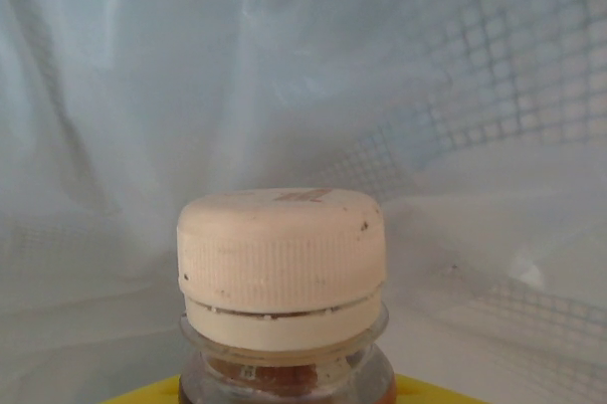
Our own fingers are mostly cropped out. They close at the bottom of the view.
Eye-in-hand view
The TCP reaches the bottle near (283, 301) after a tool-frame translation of 0.1 inches left, 1.5 inches up and 0.8 inches back.
